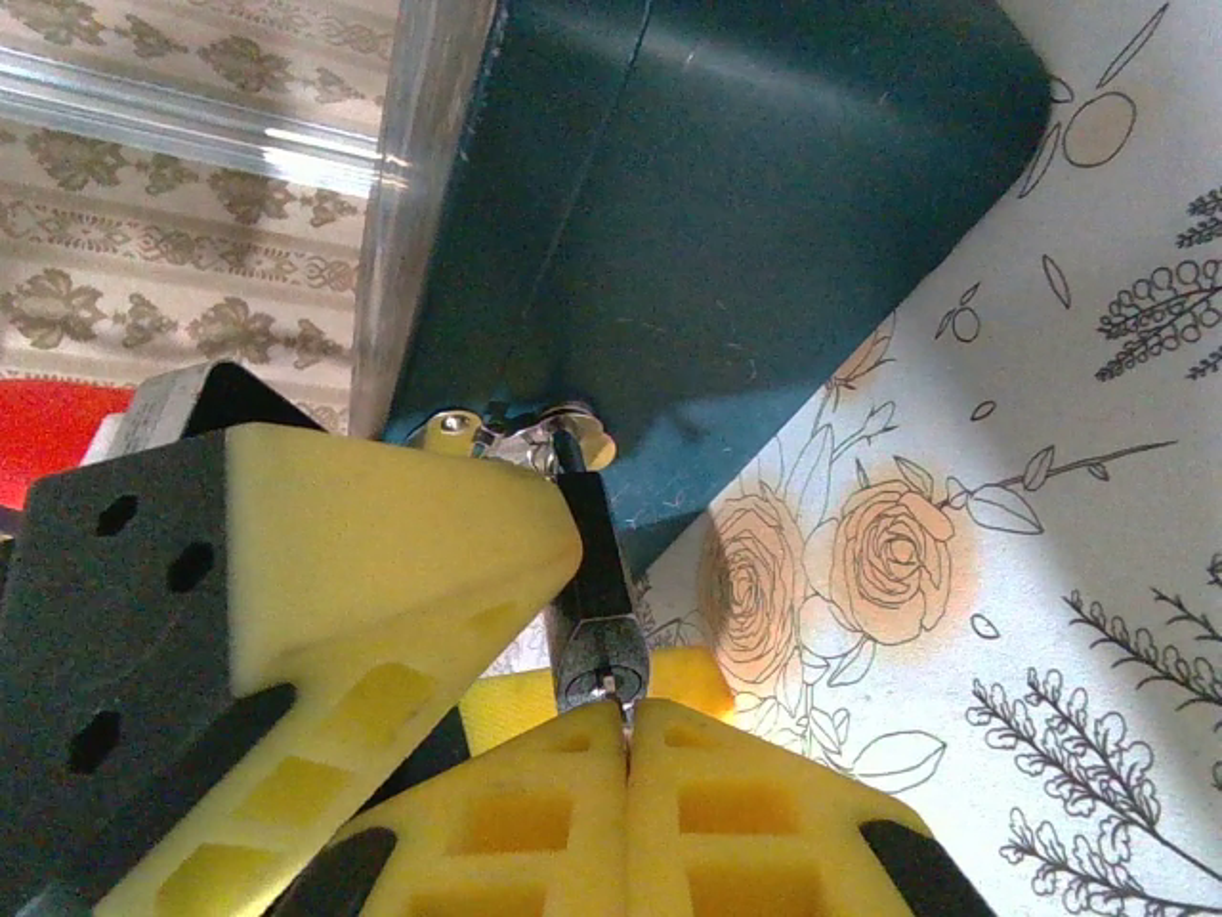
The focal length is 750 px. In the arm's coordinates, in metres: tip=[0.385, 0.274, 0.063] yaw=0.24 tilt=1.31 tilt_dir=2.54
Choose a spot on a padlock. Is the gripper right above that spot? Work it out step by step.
Padlock: at (596, 616)
Where the gripper would land: (626, 742)
Offset right in the picture ≈ -0.002 m
Offset up in the picture ≈ 0.016 m
Picture right, in the arm's axes = (cos(yaw), sin(yaw)) = (cos(0.24), sin(0.24)) = (0.971, 0.238)
Picture up, in the arm's axes = (-sin(yaw), cos(yaw)) = (-0.238, 0.971)
Move = offset right * picture right + offset up * picture up = -0.002 * (0.971, 0.238) + 0.016 * (-0.238, 0.971) = (-0.006, 0.015) m
Goal = tip + move = (0.385, 0.274) + (-0.006, 0.015) = (0.379, 0.289) m
Length of the move = sqrt((-0.006)^2 + 0.015^2) = 0.016 m
Lined up (within 0.02 m)? 0.016 < 0.02, so yes
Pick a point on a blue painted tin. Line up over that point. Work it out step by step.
Blue painted tin: at (736, 211)
Where the gripper would land: (626, 742)
Offset right in the picture ≈ 0.024 m
Offset up in the picture ≈ 0.065 m
Picture right, in the arm's axes = (cos(yaw), sin(yaw)) = (cos(0.24), sin(0.24)) = (0.971, 0.238)
Picture up, in the arm's axes = (-sin(yaw), cos(yaw)) = (-0.238, 0.971)
Move = offset right * picture right + offset up * picture up = 0.024 * (0.971, 0.238) + 0.065 * (-0.238, 0.971) = (0.008, 0.069) m
Goal = tip + move = (0.385, 0.274) + (0.008, 0.069) = (0.393, 0.343) m
Length of the move = sqrt(0.008^2 + 0.069^2) = 0.069 m
Lined up before moving (within 0.02 m)? 0.069 >= 0.02, so no
